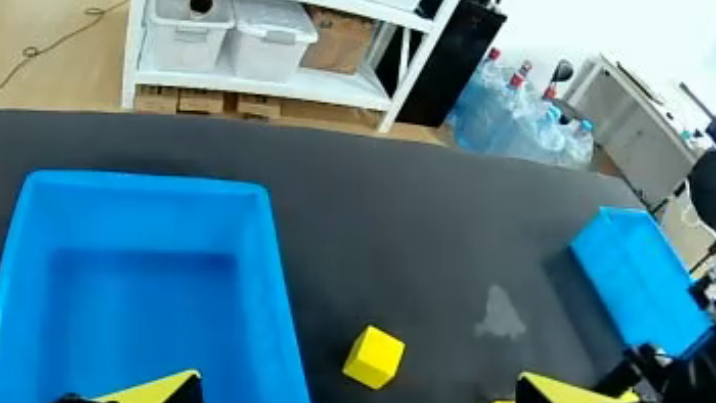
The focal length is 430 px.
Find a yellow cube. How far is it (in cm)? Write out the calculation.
Location: (375, 354)
Endpoints: (362, 383), (386, 333)
Size in the image = √((386 - 362)² + (383 - 333)²) = 55 px
True size ≈ 4.0 cm
Distance from the camera = focal length · true size / size in the image = 430 · 4.0 / 55 = 31.3 cm
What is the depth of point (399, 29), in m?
1.832
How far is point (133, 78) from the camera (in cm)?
133.9
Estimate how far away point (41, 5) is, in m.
1.580
